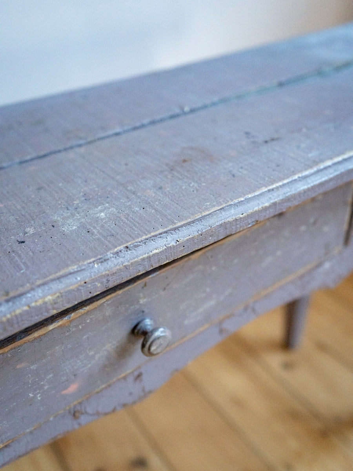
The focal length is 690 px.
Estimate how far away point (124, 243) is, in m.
0.715
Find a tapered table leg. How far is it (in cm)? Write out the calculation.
Location: (295, 320)
Opposite edges: (289, 348), (301, 297)
Apparent size = sqrt((301 - 289)^2 + (348 - 297)^2) = 52 px
True size ≈ 10.0 cm
Distance from the camera = focal length * true size / apparent size = 690 * 10.0 / 52 = 132.7 cm
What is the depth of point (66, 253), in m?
0.706
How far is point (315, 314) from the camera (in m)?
1.511
